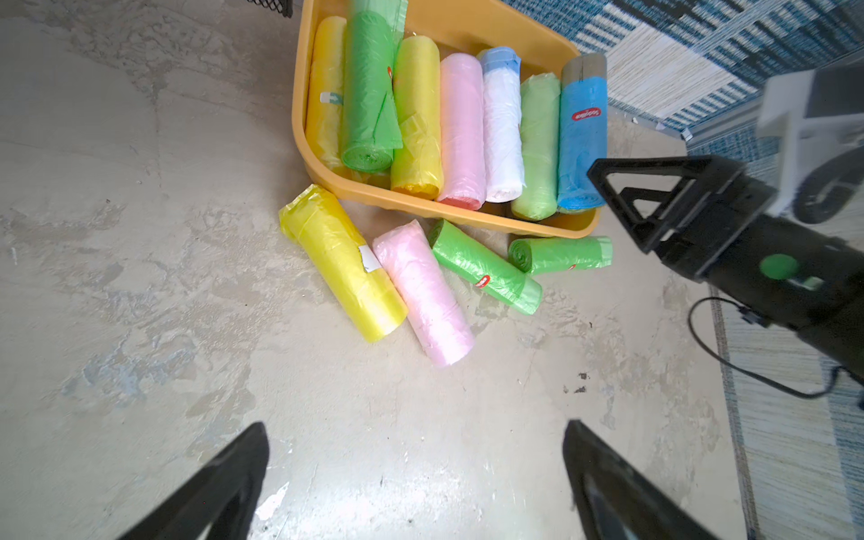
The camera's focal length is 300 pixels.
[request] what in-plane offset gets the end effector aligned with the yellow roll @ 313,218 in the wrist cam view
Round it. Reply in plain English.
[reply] Needs 9 cm to the left and 0 cm up to point at the yellow roll @ 313,218.
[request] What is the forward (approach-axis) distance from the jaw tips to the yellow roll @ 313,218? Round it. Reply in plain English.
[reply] 18 cm in the pointing direction.
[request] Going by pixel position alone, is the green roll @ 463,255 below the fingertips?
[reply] No.
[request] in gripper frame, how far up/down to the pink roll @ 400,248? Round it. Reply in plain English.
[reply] In the gripper's own frame, the vertical correction needed to align with the pink roll @ 400,248 is 3 cm down.
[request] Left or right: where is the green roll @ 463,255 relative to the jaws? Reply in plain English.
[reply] Should be right.
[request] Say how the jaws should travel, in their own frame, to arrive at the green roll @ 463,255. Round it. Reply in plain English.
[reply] The fingertips will meet the green roll @ 463,255 after a gripper-frame move of 5 cm to the right, 5 cm down and 22 cm forward.
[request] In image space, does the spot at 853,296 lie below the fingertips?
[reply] No.
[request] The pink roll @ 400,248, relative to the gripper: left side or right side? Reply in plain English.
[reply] The answer is left.
